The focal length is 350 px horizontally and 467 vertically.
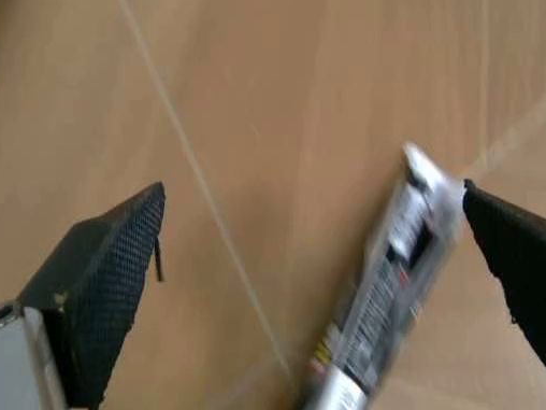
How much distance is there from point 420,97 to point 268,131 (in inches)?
5.35

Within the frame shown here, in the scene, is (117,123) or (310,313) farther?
(117,123)

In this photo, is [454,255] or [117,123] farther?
[117,123]

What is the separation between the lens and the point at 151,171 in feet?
1.026

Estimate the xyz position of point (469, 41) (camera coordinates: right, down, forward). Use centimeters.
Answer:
(18.0, -11.2, 31.2)

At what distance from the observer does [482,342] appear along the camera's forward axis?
245mm

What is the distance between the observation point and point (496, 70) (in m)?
0.300

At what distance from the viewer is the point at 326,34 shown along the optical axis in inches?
13.02

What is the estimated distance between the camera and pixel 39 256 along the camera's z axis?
0.304 m

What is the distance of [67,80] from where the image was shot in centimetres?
35.5

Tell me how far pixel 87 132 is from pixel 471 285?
0.347 metres

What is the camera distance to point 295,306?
26.7 cm

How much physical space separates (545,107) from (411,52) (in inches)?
4.52

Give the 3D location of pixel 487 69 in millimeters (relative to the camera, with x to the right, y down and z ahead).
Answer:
(190, -90, 302)

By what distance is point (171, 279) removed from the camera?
0.931 ft

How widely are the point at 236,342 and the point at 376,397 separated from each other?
0.340 feet
